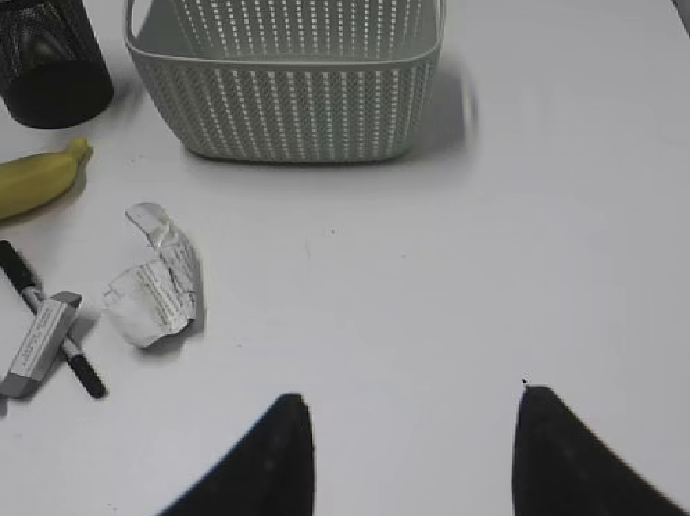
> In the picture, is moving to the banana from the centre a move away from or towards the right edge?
away from
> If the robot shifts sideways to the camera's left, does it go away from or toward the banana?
toward
